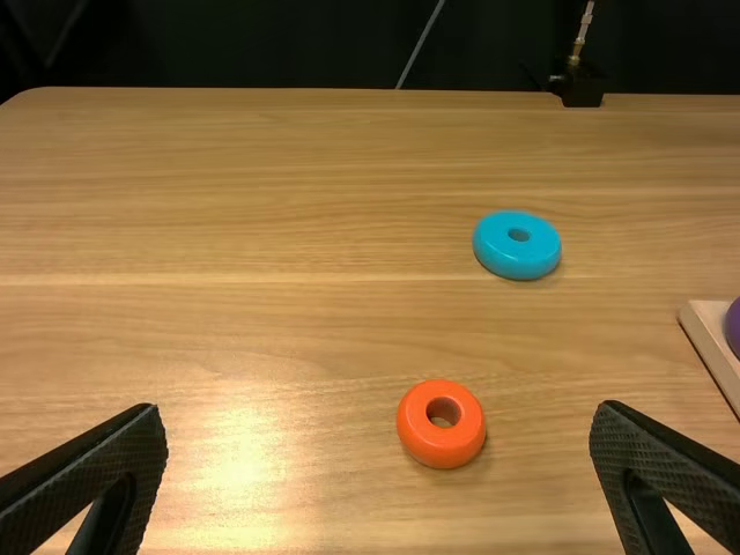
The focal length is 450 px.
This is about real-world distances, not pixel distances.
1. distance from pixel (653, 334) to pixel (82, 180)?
46.5 cm
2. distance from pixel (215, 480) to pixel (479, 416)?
12.6 cm
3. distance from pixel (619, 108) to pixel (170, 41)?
56.5 cm
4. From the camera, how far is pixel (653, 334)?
28.1 cm
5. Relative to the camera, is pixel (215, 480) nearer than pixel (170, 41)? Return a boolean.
True
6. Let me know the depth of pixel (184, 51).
57.0 cm
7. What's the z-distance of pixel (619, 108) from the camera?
55.2 cm
